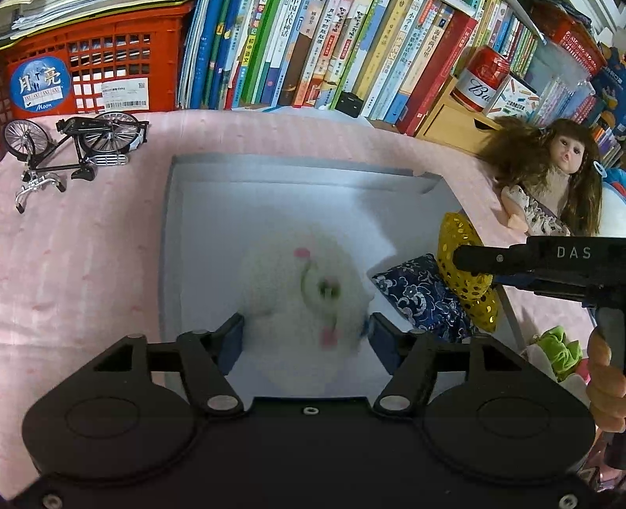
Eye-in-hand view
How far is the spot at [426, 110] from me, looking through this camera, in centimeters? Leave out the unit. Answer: 39.4
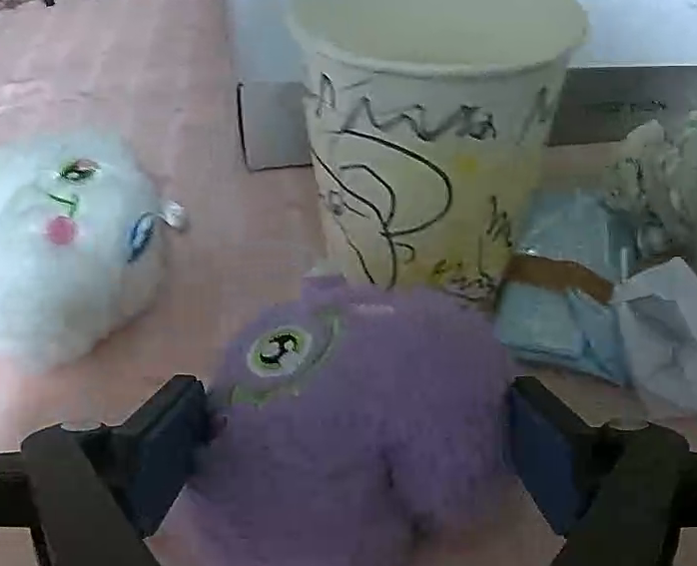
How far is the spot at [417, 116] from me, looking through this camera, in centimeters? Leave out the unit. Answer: 15.6
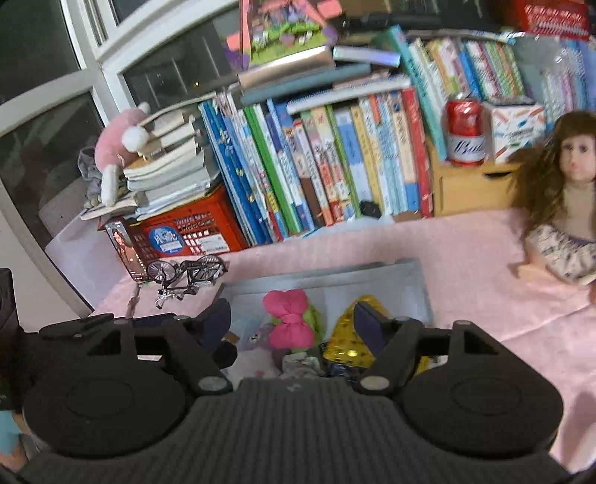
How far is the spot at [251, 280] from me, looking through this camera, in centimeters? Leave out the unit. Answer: 41.7
